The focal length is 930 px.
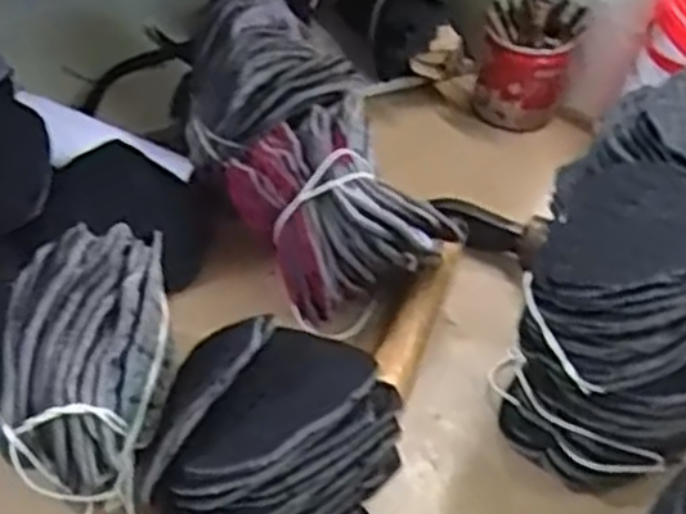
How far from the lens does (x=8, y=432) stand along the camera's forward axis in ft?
1.34

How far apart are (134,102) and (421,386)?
339mm

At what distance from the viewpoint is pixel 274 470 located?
1.311 ft

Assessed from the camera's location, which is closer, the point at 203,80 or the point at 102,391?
the point at 102,391

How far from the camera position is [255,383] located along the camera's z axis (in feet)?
1.47

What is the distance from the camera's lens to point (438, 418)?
517mm

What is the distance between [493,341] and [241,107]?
0.681 feet

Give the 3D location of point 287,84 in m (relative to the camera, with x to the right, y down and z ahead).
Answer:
(-0.033, -0.102, 0.545)

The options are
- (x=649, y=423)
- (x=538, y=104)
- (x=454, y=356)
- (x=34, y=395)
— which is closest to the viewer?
(x=34, y=395)

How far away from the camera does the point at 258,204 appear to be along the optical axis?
52.3 centimetres

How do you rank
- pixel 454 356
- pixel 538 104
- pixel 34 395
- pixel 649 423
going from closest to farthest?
1. pixel 34 395
2. pixel 649 423
3. pixel 454 356
4. pixel 538 104

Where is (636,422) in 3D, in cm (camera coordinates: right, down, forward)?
(14.2, 8.0, 45.3)

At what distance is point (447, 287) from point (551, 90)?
0.20 meters

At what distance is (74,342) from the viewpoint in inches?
16.04

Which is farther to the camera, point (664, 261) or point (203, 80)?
point (203, 80)

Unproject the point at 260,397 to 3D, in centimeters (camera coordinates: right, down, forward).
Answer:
(-3.9, 6.7, 43.8)

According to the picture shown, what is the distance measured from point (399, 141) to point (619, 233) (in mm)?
232

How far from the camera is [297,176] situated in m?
0.52

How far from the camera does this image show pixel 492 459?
49.9 centimetres

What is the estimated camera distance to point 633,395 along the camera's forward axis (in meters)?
0.45

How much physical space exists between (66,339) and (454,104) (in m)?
0.43

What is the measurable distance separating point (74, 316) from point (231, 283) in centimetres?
17.1
